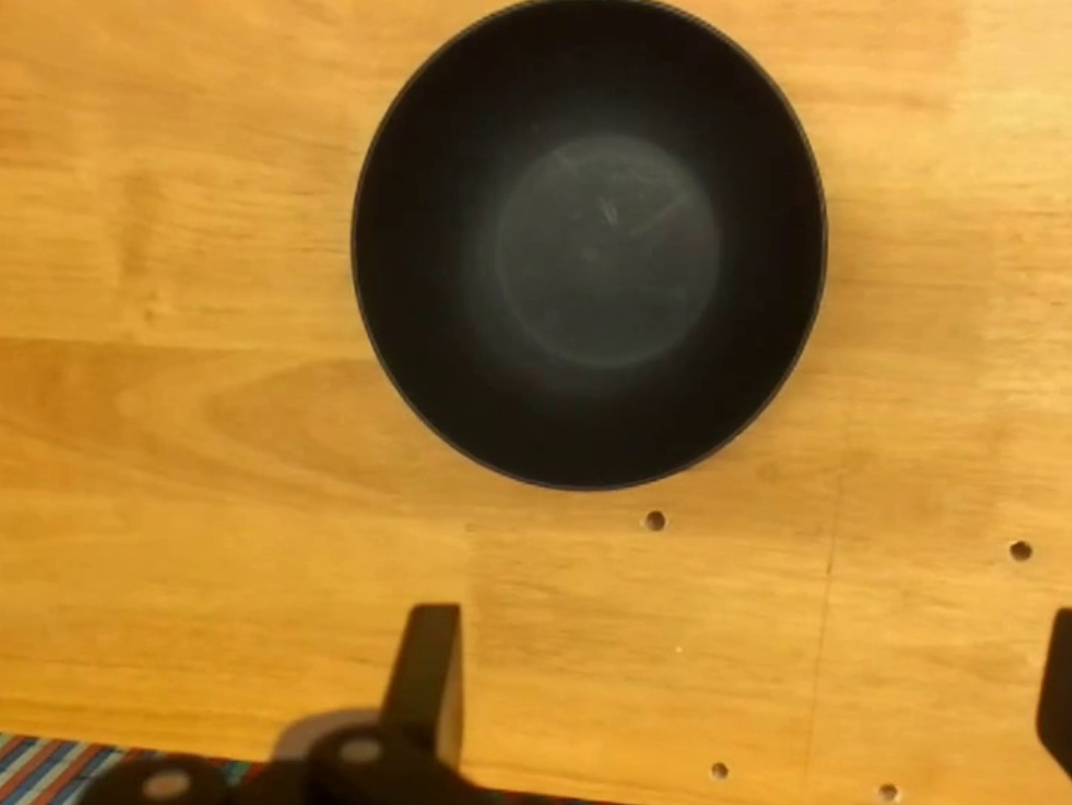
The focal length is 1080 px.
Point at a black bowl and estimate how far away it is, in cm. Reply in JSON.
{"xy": [594, 211], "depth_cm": 45.8}
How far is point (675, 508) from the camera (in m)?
0.50
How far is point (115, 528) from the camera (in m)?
0.55
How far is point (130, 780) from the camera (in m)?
0.10
